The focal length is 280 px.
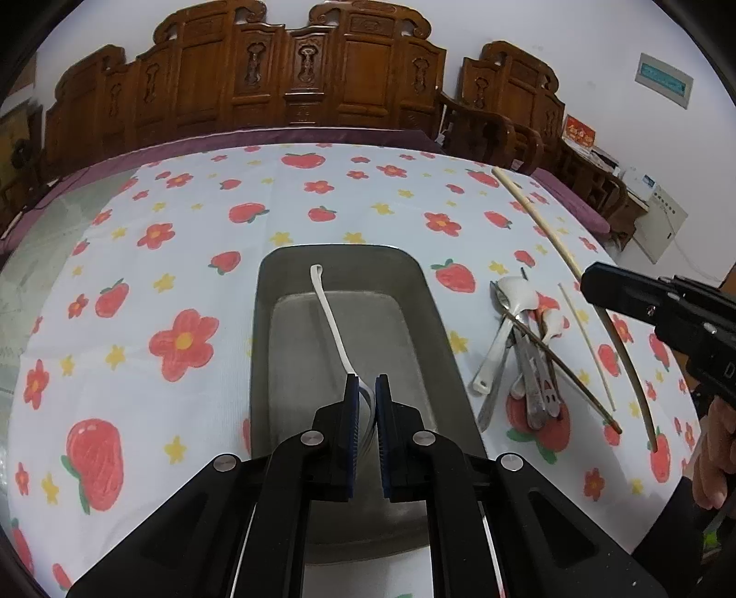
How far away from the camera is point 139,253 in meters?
0.26

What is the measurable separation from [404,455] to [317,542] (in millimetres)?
120

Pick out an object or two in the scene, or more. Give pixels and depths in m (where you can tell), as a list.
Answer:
- grey tray [293,257]: 0.215 m
- white spoon [329,318]

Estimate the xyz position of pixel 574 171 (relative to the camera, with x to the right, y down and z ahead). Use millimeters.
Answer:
(1123, -767, 1082)

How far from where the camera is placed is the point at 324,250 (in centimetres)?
21.9

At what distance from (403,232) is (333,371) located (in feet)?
0.68

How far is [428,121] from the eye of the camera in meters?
1.04

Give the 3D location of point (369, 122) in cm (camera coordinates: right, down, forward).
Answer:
(0.7, -81.0, 100.5)

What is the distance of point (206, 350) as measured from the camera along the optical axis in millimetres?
201

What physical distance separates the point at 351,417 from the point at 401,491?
0.03 metres

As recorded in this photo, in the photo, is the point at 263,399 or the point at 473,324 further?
the point at 473,324

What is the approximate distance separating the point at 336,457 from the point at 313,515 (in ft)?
0.37

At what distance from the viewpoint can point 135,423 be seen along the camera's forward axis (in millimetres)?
149

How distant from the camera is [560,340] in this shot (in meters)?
0.27

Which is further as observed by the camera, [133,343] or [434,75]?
[434,75]

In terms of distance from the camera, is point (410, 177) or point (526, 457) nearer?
point (526, 457)

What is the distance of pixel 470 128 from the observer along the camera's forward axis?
2.611ft

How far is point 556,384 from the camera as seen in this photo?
0.744 feet
